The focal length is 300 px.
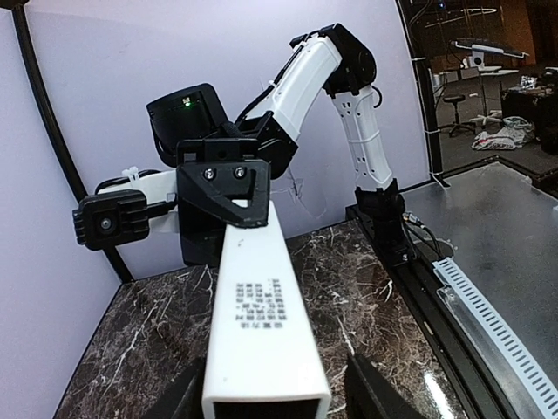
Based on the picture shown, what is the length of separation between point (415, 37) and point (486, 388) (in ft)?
2.515

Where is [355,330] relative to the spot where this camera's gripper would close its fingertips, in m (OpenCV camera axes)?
(0.133, 0.140, 0.356)

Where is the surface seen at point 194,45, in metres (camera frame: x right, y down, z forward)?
(-0.189, -0.404, 0.642)

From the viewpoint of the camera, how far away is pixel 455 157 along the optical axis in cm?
259.2

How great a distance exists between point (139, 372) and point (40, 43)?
0.905m

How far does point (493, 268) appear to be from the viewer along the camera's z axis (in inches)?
17.27

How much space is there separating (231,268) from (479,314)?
0.449 meters

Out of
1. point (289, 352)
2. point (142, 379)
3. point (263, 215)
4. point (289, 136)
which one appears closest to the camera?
point (289, 352)

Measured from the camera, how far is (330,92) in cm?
47.6

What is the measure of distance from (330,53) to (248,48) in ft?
1.153

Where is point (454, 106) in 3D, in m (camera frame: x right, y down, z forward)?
(2.504, -1.431, 3.402)

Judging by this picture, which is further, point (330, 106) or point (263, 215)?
point (330, 106)

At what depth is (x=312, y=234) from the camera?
2.510 ft

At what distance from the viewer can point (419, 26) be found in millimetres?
606

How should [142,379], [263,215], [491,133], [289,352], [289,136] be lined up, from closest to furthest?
1. [289,352]
2. [263,215]
3. [289,136]
4. [142,379]
5. [491,133]

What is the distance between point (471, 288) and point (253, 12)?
2.449ft

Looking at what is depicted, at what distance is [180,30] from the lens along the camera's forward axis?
0.623 metres

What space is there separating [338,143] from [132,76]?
575 millimetres

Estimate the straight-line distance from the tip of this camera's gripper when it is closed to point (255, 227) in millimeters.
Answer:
73

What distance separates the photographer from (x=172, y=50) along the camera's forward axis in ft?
2.111

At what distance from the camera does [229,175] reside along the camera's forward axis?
19.4 cm

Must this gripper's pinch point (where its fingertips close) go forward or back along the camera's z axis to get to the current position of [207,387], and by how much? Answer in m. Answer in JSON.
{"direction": "back", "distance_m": 0.033}

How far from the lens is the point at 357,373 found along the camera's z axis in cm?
8.1

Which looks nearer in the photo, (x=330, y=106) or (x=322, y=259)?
(x=322, y=259)

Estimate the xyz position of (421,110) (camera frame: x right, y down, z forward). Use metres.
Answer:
(0.411, -0.275, 0.721)

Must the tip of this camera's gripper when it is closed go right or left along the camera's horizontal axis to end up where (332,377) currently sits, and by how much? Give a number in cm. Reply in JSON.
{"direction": "right", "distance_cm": 8.5}

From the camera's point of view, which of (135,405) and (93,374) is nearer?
(135,405)
